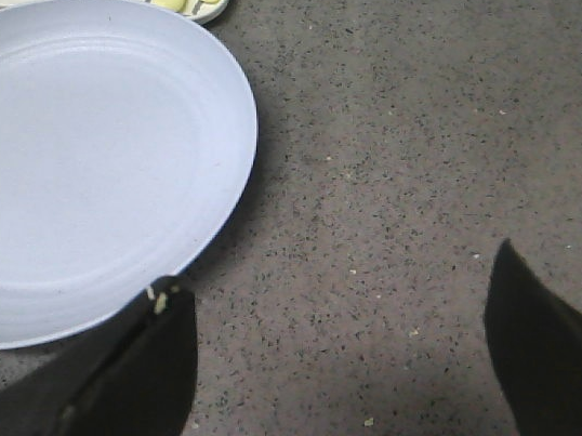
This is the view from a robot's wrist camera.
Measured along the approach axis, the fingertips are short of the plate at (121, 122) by 22.3 cm.
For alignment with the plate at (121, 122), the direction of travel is left.
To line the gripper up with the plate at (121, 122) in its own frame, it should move 13.2 cm left and 2.2 cm down.
